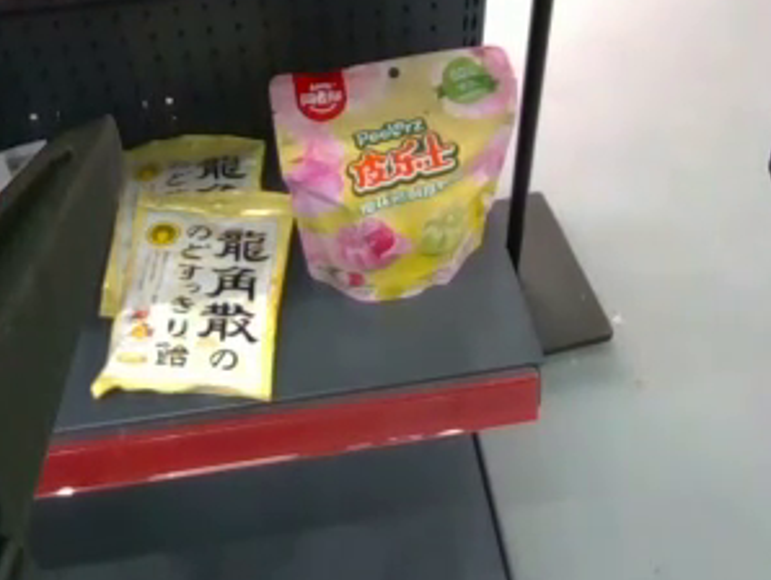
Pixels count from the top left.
### To crop away whatever lies beyond the yellow packet at (x=200, y=293), on the side opposite the pink-green pouch, which edge of the image would you trim, left or right?
left

### Which of the pink-green pouch or the yellow packet at (x=200, y=293) does not have the other one to its left, from the camera's view?
the yellow packet

### If a scanner read this picture from top to bottom, which of the yellow packet at (x=200, y=293) or the pink-green pouch would get scanned first?
the pink-green pouch

